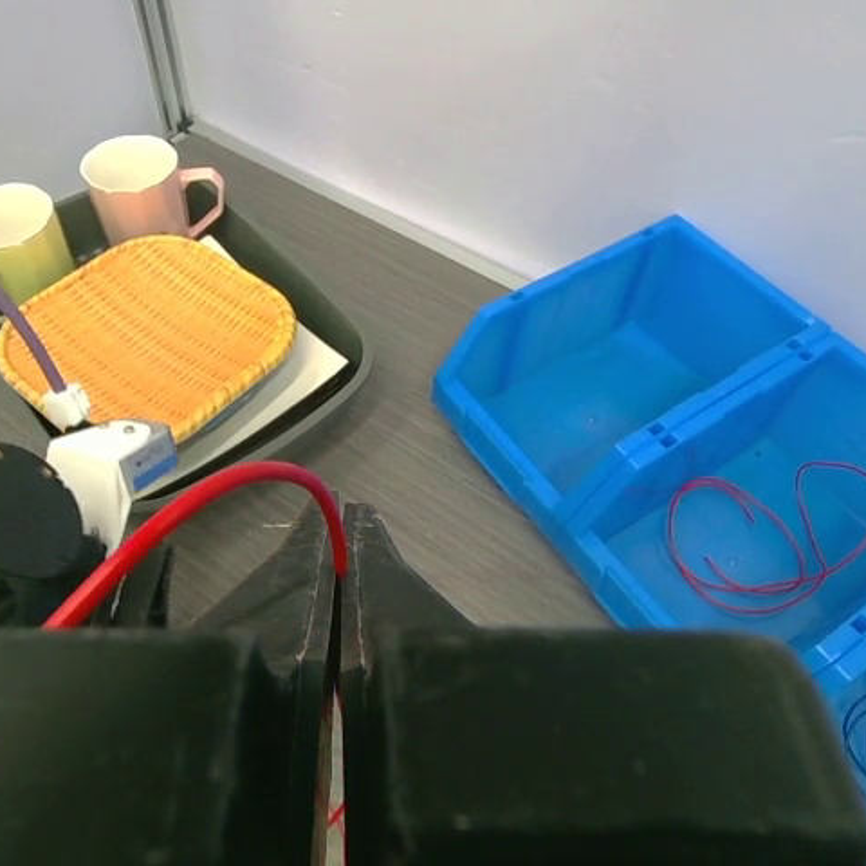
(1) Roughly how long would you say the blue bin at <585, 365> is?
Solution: 24.7 cm.
